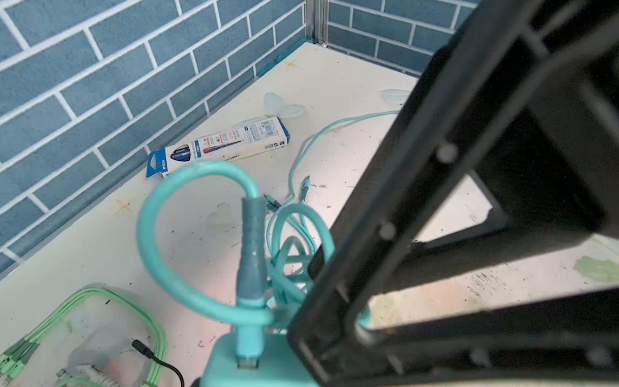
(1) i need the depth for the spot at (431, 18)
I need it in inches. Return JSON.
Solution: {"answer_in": 22.0}
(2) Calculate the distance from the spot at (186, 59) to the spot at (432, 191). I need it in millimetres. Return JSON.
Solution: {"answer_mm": 493}
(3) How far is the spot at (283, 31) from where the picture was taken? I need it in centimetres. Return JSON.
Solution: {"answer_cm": 61.7}
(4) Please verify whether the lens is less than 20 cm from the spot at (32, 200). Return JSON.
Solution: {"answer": false}
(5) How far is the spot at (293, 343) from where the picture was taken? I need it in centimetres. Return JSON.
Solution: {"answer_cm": 6.5}
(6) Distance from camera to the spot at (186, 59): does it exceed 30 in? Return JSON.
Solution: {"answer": false}
